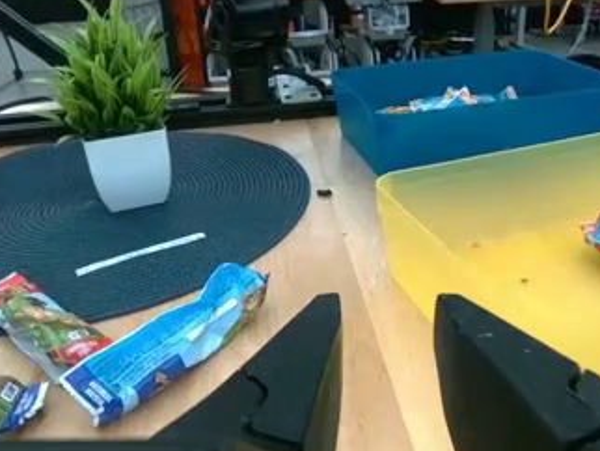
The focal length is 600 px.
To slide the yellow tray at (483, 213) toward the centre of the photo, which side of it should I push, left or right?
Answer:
Right.
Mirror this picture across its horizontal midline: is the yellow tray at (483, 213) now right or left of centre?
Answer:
Right.
